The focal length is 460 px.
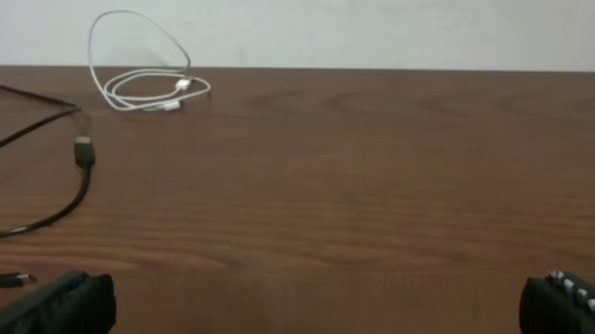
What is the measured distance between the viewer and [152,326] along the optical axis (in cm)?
28.7

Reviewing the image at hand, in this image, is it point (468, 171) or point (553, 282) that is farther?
point (468, 171)

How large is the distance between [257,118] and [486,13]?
1.083 feet

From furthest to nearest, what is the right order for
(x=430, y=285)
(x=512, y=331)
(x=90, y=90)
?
(x=90, y=90) → (x=430, y=285) → (x=512, y=331)

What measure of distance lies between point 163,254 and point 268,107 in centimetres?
23.5

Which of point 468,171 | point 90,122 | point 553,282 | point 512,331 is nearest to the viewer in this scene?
point 553,282

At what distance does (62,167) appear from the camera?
1.382ft

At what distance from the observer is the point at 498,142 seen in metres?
0.460

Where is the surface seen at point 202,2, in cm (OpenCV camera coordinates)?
(-11.8, -20.6, 56.2)

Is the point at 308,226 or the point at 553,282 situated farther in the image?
the point at 308,226

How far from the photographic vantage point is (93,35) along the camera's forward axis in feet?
1.923

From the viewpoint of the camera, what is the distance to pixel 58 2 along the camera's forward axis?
1.847 feet

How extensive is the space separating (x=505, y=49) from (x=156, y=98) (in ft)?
1.499

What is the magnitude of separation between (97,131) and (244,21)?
22.5cm

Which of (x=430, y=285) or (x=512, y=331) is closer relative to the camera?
(x=512, y=331)

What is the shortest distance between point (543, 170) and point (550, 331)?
1.268 feet

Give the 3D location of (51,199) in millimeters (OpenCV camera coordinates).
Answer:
(-201, 26, 384)

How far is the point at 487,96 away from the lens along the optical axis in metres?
0.549

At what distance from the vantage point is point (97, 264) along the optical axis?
0.329 m

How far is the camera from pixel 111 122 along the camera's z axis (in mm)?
488

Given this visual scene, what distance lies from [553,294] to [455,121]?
0.438 meters

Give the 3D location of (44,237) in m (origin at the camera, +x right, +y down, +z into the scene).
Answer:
(-0.187, 0.052, 0.349)

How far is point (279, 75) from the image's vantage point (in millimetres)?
590
